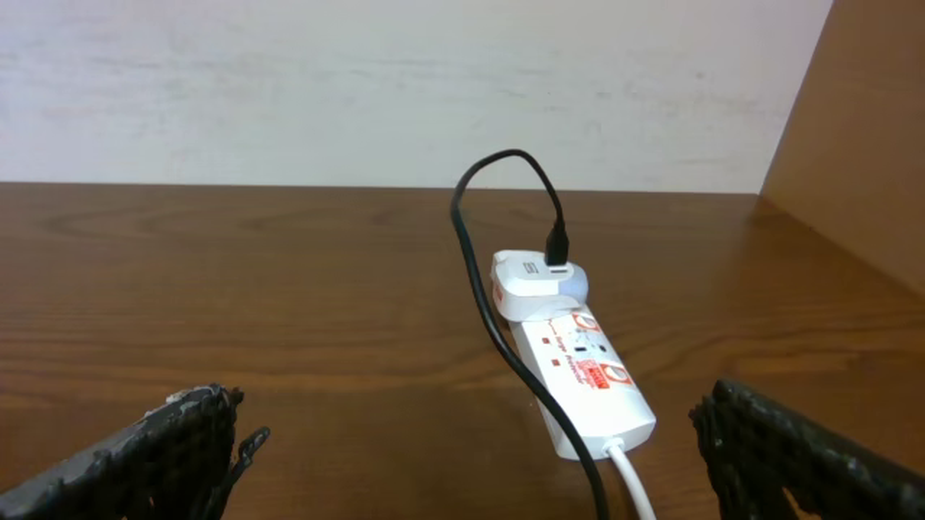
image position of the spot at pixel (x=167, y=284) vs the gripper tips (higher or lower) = higher
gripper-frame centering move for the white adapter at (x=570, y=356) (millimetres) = right by 77; down by 128
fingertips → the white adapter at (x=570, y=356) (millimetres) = 248
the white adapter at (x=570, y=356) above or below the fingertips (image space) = above
